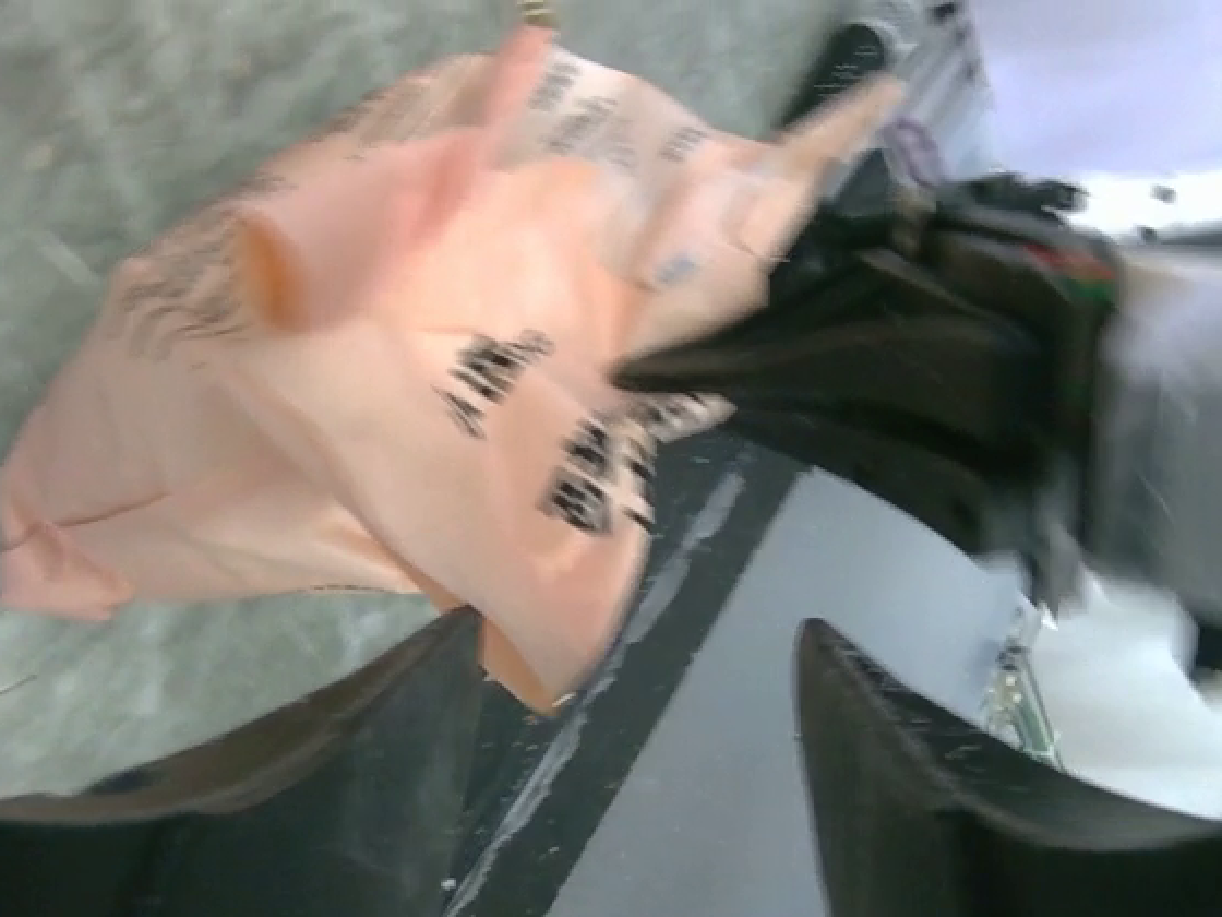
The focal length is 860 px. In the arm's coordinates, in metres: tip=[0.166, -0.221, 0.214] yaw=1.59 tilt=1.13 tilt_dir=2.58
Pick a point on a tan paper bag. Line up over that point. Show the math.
Tan paper bag: at (337, 387)
Spot straight below the gripper: (493, 611)
Error right in the picture ≈ -0.022 m
Error up in the picture ≈ 0.045 m
Picture right, in the arm's axes = (cos(yaw), sin(yaw)) = (cos(1.59), sin(1.59)) = (-0.019, 1.000)
Picture up, in the arm's axes = (-sin(yaw), cos(yaw)) = (-1.000, -0.019)
Move = error right · picture right + error up · picture up = -0.022 · (-0.019, 1.000) + 0.045 · (-1.000, -0.019) = (-0.045, -0.023) m
Goal = tip + move = (0.166, -0.221) + (-0.045, -0.023) = (0.121, -0.244) m
Distance to move = √((-0.045)² + (-0.023)²) = 0.051 m
Lined up before moving (within 0.02 m)? 0.051 ≥ 0.02, so no
